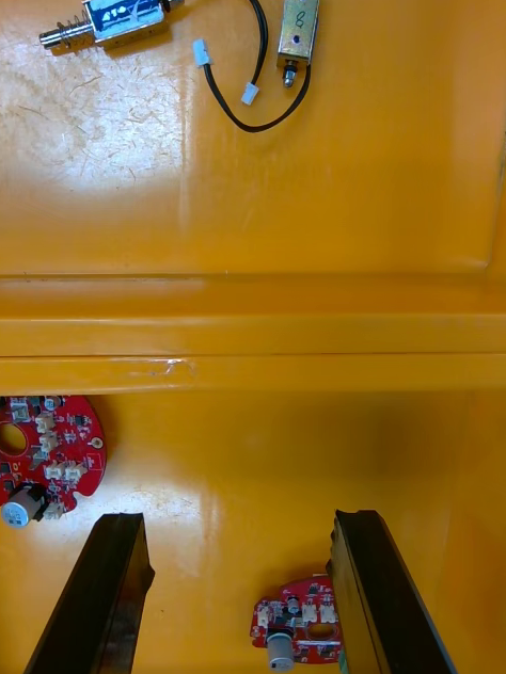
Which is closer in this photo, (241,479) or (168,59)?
(168,59)

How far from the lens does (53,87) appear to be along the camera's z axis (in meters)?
0.180

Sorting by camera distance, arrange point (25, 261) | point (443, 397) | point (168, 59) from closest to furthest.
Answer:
point (168, 59) < point (25, 261) < point (443, 397)

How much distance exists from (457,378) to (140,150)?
167 millimetres

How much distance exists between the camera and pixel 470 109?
0.630 ft

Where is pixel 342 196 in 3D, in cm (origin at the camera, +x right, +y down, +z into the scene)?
(4.3, -6.7, 20.0)

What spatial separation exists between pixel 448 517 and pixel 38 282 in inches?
10.49

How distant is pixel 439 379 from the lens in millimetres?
160

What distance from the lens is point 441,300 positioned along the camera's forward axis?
0.555 ft

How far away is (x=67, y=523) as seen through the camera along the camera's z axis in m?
0.247

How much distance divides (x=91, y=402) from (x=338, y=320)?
14.4 cm

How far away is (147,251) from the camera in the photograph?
0.203m

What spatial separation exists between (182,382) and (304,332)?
4.9cm

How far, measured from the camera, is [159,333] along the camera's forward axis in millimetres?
150

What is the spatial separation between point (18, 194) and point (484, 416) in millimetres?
260

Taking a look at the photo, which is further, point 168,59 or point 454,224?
point 454,224

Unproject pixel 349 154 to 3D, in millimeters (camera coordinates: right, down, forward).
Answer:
(45, -86, 195)

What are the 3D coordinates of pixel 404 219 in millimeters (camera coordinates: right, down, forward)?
(74, -58, 205)

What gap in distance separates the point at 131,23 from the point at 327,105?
0.089 m

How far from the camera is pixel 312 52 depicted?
0.182 metres

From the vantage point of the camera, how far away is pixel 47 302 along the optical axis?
165mm

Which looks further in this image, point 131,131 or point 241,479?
point 241,479

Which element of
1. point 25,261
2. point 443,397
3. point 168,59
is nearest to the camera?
point 168,59
